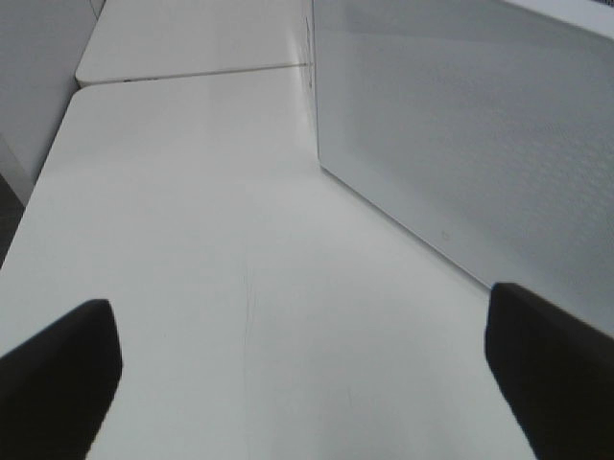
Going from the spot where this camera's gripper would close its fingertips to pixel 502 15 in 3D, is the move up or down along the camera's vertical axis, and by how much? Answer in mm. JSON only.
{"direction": "up", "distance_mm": 150}

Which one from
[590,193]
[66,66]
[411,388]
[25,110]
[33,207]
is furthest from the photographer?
[66,66]

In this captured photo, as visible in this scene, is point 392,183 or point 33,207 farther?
point 33,207

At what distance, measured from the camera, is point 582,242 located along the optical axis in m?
0.327

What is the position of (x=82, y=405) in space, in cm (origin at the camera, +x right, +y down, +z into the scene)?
(-4.8, 4.2, 10.3)

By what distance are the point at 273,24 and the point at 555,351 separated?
2.735 ft

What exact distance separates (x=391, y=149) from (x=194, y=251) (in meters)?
0.228

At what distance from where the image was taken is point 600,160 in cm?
28.9

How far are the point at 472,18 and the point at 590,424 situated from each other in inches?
11.08

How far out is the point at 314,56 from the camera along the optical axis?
1.520 ft

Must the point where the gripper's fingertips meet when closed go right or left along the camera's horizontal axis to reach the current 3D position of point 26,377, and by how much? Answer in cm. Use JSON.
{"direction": "left", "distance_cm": 4.9}

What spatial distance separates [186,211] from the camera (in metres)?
0.536

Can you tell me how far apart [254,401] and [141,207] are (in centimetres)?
26.9

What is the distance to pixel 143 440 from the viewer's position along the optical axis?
370mm

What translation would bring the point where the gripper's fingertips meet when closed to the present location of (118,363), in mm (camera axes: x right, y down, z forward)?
(-48, 8, 1)

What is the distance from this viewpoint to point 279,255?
484 millimetres

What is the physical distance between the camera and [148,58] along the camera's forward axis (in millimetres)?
789

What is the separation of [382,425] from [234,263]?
0.680 ft

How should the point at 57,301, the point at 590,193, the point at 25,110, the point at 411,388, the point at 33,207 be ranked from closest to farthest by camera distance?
the point at 590,193 → the point at 411,388 → the point at 57,301 → the point at 33,207 → the point at 25,110

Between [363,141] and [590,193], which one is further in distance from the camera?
[363,141]

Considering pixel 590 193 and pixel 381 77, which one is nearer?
pixel 590 193

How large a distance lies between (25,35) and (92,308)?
68.9 cm

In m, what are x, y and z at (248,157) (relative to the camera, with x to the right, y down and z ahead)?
(-0.071, -0.065, 0.594)

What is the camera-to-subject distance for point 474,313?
42.5cm

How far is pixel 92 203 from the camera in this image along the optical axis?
555mm

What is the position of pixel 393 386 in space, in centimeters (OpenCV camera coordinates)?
(7.2, 14.4, 38.5)

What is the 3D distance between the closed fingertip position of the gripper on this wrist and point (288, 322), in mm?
319
